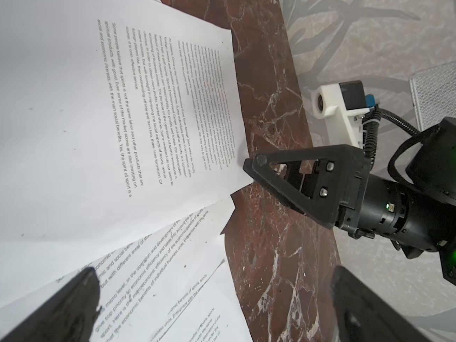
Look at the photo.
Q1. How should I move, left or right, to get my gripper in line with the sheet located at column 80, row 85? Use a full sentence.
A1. Measured against the claw, the sheet located at column 80, row 85 lies left.

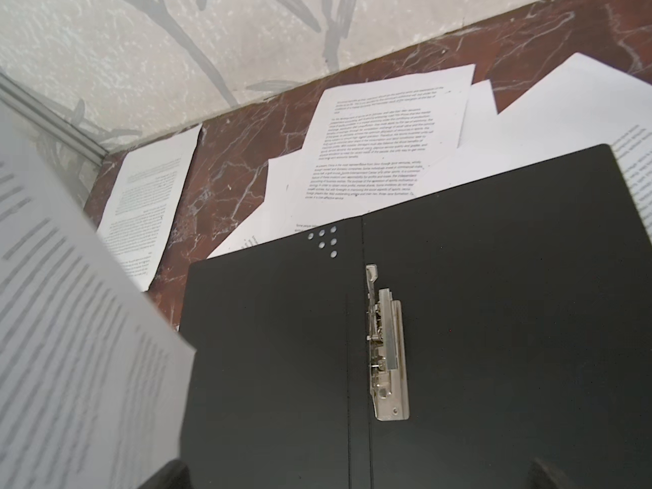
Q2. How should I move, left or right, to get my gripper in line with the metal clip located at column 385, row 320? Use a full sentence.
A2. Measured against the claw, the metal clip located at column 385, row 320 lies right.

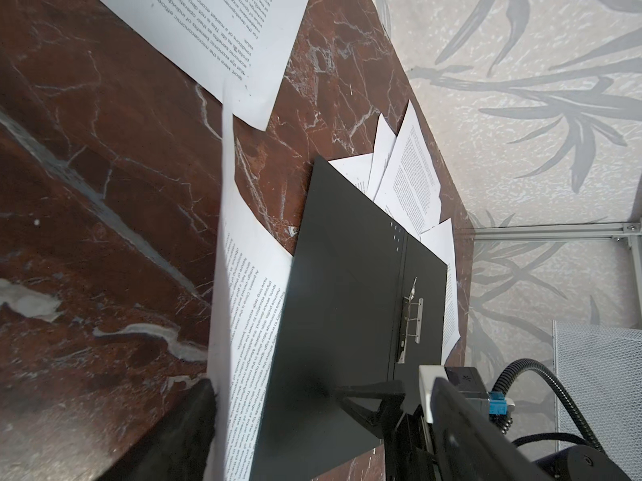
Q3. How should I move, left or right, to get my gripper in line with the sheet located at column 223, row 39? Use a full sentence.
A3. Measured against the claw, the sheet located at column 223, row 39 lies left.

